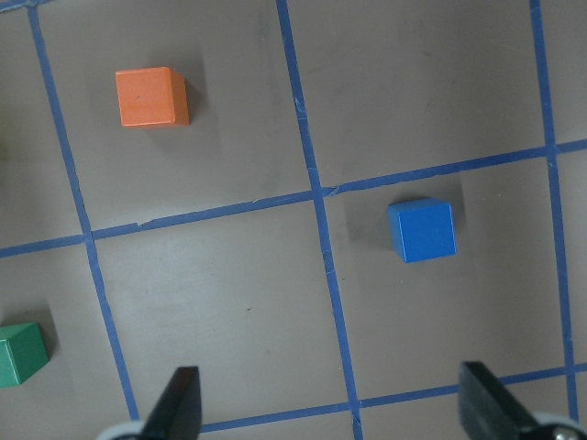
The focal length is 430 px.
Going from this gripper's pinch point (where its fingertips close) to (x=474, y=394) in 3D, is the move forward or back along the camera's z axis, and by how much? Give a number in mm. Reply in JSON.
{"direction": "back", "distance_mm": 28}

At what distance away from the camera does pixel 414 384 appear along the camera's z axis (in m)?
0.47

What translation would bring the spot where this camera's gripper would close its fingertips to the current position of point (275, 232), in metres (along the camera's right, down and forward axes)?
(-0.032, -0.045, 0.282)

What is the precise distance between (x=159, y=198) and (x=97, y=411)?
255 mm

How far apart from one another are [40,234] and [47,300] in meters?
0.07

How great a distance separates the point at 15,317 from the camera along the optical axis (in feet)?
1.53

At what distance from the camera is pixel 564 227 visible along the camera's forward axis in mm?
434

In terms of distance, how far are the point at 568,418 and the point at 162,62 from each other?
1.877 ft

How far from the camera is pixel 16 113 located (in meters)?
0.43

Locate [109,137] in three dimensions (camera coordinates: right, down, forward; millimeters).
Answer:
(-188, -83, 432)

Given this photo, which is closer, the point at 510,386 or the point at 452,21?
the point at 452,21

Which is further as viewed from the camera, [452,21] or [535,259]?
[535,259]

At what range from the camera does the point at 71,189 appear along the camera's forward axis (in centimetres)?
44.1

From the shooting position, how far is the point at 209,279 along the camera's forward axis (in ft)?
1.48

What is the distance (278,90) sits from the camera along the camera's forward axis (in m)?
0.42

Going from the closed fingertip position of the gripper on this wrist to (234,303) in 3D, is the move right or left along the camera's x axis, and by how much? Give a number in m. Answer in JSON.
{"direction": "left", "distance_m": 0.077}

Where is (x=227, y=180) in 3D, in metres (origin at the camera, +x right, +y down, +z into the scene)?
(-0.069, -0.041, 0.435)

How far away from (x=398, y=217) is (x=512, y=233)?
13.7 cm

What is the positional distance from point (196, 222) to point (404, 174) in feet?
0.72

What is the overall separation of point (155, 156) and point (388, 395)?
0.36m

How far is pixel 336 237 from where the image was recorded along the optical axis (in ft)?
1.45

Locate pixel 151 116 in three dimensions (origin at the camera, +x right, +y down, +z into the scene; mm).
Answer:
(-128, -92, 380)

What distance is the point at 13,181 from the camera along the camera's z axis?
442 mm

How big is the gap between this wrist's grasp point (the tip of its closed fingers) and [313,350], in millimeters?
313

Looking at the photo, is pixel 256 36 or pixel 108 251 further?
pixel 108 251
